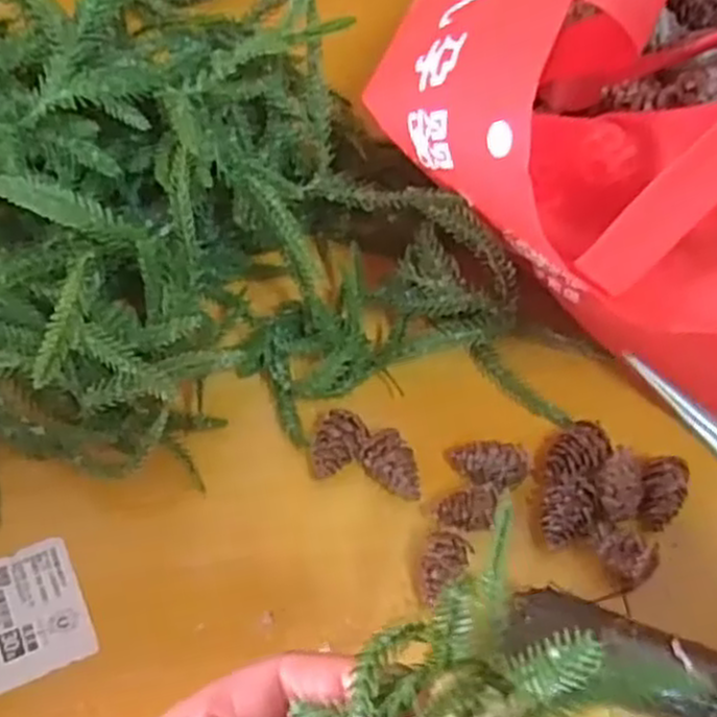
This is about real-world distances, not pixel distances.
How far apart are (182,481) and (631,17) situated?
0.264 metres

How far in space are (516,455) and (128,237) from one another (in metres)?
0.200

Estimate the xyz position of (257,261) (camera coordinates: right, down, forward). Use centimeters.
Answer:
(-5.3, -5.0, 43.9)

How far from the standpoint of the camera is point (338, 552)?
38.1 cm

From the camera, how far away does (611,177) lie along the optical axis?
32.2 cm

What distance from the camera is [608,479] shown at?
384 mm

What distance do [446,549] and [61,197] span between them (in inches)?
8.85

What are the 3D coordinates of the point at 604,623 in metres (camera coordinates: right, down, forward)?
(0.105, 0.113, 0.346)

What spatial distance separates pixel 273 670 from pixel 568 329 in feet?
0.871

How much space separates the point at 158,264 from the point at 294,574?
15.4 cm

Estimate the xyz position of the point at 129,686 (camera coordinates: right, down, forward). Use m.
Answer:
(-0.099, 0.141, 0.342)

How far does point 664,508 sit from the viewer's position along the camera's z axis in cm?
38.5

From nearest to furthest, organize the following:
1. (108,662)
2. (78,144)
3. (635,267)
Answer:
(635,267) → (108,662) → (78,144)

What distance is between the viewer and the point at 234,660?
350mm

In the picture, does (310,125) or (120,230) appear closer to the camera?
(120,230)

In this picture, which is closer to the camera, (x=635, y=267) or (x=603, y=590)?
(x=635, y=267)

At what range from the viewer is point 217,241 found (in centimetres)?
44.1

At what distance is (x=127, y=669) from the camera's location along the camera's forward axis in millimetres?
345

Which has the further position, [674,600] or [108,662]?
[674,600]

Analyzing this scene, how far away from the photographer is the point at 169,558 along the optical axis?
0.370 m

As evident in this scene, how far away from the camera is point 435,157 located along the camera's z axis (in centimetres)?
33.3

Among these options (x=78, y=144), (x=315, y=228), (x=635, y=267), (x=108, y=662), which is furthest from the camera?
(x=315, y=228)

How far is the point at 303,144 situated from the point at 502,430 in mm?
171
